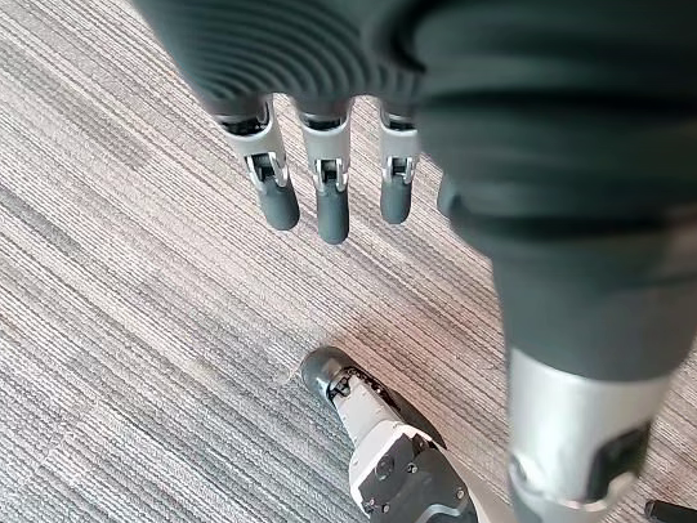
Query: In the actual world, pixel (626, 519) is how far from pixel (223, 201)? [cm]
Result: 65.7 centimetres.
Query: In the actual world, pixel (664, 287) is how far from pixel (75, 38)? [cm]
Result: 71.8 centimetres.
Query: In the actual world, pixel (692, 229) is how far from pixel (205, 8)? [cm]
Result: 7.6 centimetres.
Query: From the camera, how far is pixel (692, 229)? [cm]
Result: 4.3 centimetres.
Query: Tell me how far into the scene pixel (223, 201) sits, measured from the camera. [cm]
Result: 53.5 centimetres.
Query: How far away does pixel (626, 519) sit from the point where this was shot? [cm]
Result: 45.3 centimetres.
